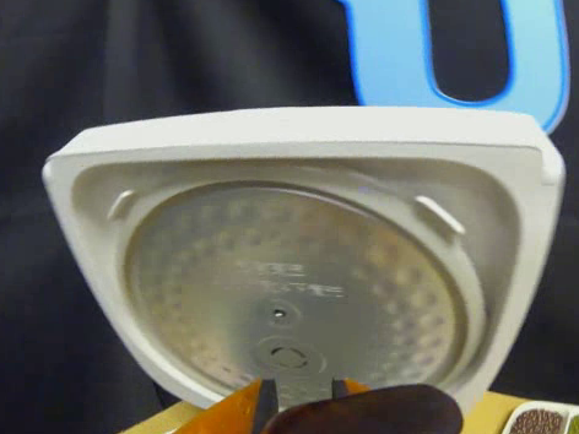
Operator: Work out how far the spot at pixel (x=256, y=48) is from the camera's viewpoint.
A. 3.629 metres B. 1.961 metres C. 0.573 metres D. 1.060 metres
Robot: C. 0.573 metres
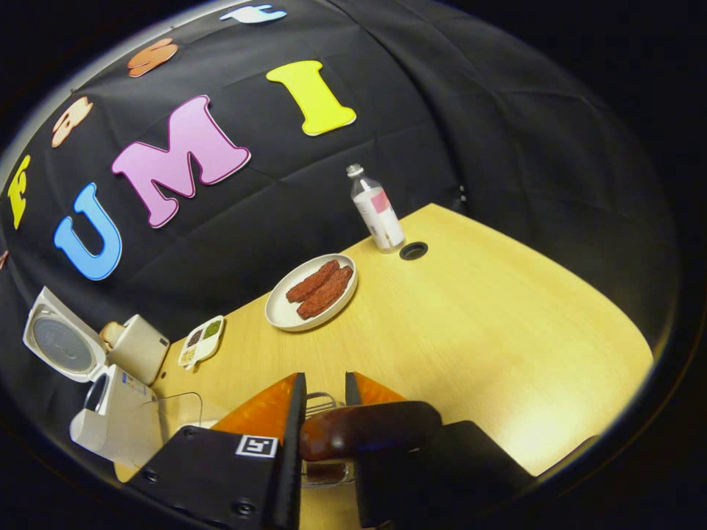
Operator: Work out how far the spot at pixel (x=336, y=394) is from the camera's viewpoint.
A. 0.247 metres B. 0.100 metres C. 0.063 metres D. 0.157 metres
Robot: A. 0.247 metres
